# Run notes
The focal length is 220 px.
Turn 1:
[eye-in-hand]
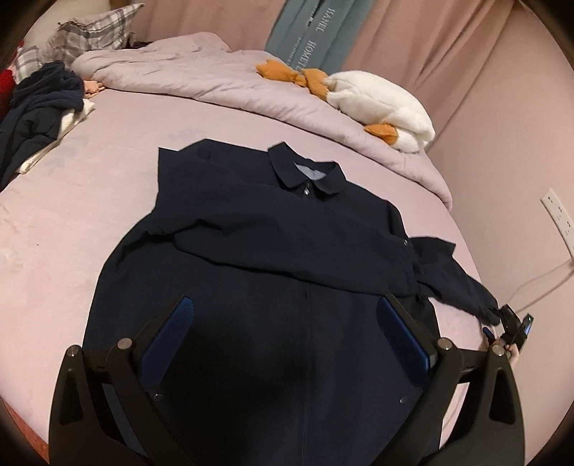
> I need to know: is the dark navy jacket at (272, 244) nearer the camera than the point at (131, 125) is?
yes
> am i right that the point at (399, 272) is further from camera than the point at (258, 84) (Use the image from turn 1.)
no
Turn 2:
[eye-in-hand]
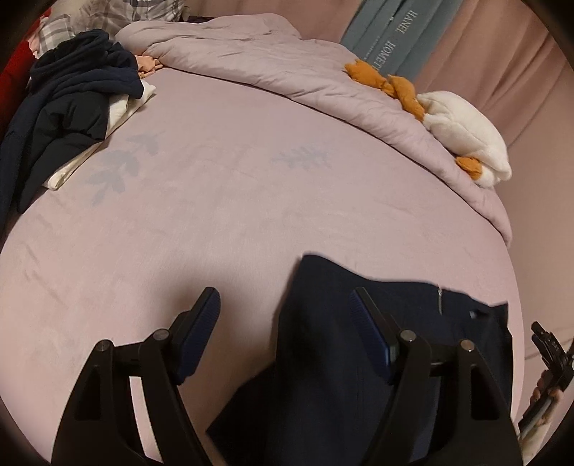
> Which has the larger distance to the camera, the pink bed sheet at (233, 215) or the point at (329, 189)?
the point at (329, 189)
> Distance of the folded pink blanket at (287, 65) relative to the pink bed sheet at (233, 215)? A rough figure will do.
approximately 0.47 metres
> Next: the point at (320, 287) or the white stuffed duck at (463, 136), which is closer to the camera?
the point at (320, 287)
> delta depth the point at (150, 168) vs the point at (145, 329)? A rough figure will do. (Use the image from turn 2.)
approximately 0.09 metres
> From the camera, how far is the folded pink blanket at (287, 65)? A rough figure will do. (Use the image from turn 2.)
approximately 0.46 metres
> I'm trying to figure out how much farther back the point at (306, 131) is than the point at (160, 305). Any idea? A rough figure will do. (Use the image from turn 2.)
approximately 0.23 metres
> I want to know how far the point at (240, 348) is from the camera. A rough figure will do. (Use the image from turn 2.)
approximately 0.19 metres
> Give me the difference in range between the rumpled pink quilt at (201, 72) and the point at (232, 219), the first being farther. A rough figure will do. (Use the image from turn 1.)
approximately 0.28 metres
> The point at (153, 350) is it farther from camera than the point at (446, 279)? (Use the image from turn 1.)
no
